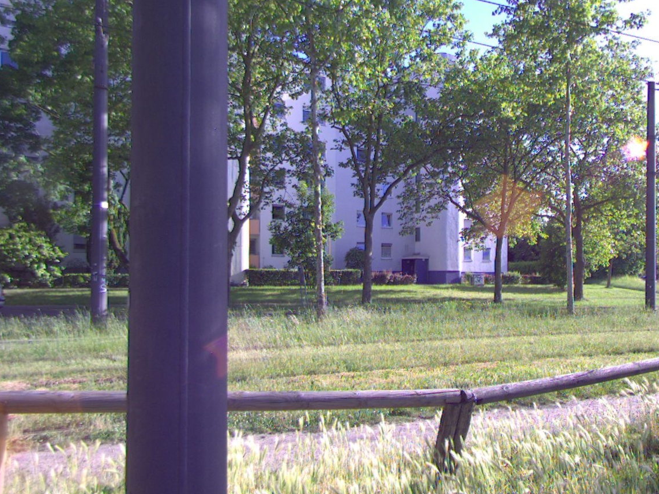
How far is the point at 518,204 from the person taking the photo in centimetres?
4034

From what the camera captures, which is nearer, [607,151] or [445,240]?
[607,151]

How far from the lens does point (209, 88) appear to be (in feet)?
6.73

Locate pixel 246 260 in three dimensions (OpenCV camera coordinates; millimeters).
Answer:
(-6487, 1047, 46542)

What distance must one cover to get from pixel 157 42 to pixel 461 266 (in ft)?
187

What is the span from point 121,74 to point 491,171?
35.4 m

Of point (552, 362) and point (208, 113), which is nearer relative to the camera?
point (208, 113)

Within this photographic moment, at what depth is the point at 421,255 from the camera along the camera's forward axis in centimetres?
5166

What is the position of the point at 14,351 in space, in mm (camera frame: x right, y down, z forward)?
(-4916, 1603, 9619)

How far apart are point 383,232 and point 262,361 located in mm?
44950

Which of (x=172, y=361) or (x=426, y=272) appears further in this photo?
(x=426, y=272)

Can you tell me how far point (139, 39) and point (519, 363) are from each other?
7.27 meters

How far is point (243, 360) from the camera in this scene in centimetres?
811

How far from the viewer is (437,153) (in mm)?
30785

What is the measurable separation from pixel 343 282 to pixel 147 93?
37.3m

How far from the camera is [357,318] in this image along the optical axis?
12753mm

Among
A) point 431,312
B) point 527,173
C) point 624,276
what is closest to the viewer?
point 431,312

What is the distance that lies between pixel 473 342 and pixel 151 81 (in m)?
8.86

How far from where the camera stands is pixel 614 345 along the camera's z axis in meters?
9.88

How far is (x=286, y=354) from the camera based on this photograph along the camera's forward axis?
8.94 meters

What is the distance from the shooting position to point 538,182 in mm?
31872

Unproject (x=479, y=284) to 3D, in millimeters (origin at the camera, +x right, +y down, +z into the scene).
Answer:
(11825, 2832, 43333)

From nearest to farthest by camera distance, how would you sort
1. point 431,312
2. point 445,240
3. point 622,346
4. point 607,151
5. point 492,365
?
1. point 492,365
2. point 622,346
3. point 431,312
4. point 607,151
5. point 445,240
